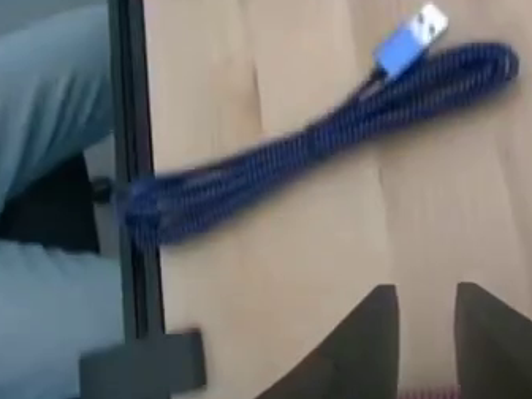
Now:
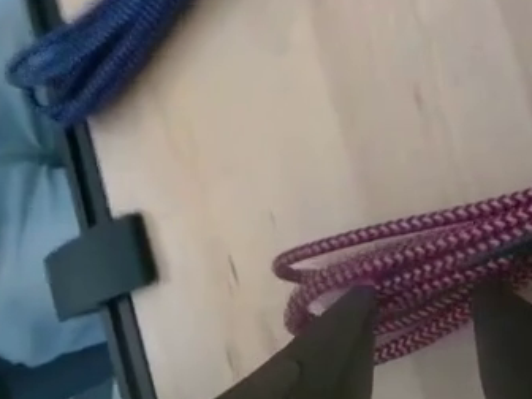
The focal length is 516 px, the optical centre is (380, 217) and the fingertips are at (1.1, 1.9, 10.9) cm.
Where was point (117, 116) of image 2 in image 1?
[192, 247]
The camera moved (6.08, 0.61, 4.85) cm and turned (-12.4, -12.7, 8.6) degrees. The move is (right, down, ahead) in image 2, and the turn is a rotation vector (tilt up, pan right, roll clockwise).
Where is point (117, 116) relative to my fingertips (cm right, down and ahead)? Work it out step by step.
In image 1: (192, 247)
Lens distortion: small
With the camera's turn undone = (192, 247) rotated by (12.4, 12.7, -8.6) degrees = (311, 154)
Disparity in x = 311 - 117 = 194 px
Pixels from centre = 311 - 380 = -69 px
Depth = (focal length · move right - pixels from centre · move ahead) / disparity = (516 · 6.08 - (-69) · 4.85) / 194 = (3137.28 - (-334.65)) / 194 = 3471.93 / 194 = 17.9 cm
Right of the camera = (x - centre x) · depth / focal length = (117 - 380) · 17.9 / 516 = -9.1 cm
Down from the camera = (y - centre y) · depth / focal length = (116 - 217) · 17.9 / 516 = -3.5 cm
From the fingertips = (right, down, depth) - fingertips = (-9.1, -3.5, 17.9) - (1.1, 1.9, 10.9) = (-10.2, -5.4, 7.0) cm
If I closed now, would that point be between the fingertips? no
